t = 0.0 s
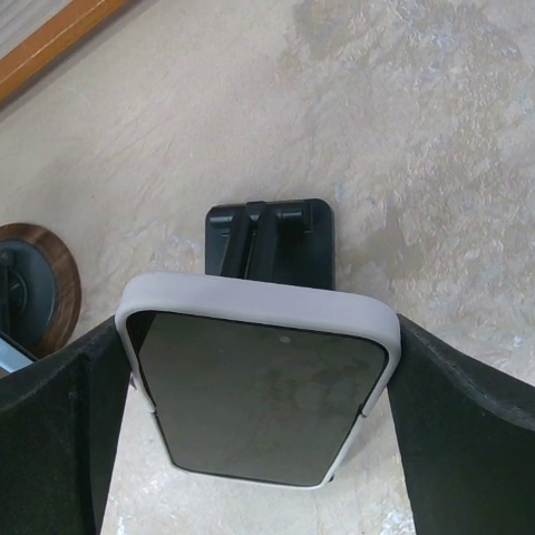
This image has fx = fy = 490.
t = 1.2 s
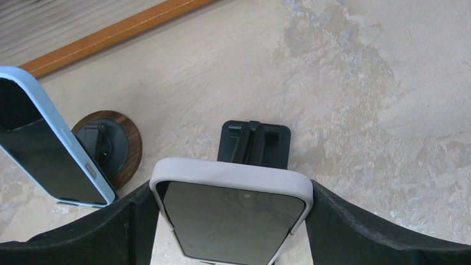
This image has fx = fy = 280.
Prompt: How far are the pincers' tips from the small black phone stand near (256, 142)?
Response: 10 cm

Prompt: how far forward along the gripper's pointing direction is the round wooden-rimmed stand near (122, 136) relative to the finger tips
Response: 12 cm

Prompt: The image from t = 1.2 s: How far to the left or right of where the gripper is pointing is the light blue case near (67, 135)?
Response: Left 13 cm

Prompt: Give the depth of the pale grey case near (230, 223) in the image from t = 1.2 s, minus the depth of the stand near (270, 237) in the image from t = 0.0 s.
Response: -8 cm

